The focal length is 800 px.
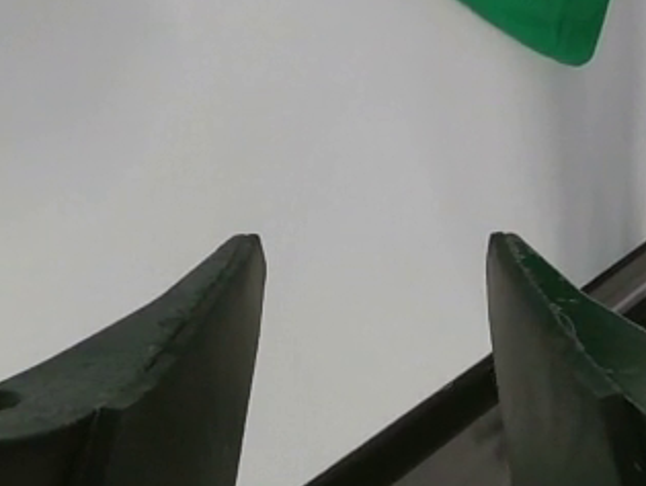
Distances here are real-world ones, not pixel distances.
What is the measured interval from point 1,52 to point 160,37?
4.9 centimetres

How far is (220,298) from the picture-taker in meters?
0.11

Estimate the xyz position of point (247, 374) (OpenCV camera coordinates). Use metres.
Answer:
(-0.012, 0.021, 0.136)

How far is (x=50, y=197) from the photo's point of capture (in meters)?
0.25

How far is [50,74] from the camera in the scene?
9.31 inches

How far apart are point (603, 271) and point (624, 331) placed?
0.39 m

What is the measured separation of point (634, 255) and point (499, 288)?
0.39 meters

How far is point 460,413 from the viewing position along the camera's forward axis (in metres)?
0.43

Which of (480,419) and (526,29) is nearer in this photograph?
(526,29)

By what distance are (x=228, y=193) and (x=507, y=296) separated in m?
0.18

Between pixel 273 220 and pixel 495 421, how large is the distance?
20.7 centimetres

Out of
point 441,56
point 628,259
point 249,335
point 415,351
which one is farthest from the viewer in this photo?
point 628,259

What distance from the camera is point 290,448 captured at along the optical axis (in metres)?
0.36

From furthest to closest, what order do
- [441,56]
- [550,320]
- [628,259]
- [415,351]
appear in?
[628,259] > [415,351] > [441,56] > [550,320]

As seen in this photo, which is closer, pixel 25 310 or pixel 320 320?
pixel 25 310

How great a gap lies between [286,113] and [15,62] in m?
0.10

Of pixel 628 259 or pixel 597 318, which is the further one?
pixel 628 259

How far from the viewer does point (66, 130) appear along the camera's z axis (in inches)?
9.68

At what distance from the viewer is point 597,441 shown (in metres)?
0.08

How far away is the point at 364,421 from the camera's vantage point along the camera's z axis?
1.247 ft

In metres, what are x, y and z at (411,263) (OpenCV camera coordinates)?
(0.040, 0.008, 0.362)

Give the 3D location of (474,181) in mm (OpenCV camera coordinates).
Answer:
(72, -30, 370)

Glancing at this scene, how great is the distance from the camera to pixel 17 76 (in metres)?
0.23
